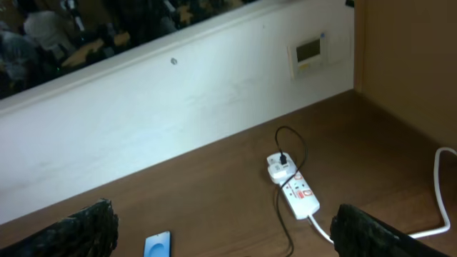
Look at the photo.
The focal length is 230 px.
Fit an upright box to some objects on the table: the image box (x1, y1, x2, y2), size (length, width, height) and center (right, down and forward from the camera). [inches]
white power strip: [267, 153, 320, 220], [7.7, 3.1, 2.3], [6.3, 5.4, 24.0] in

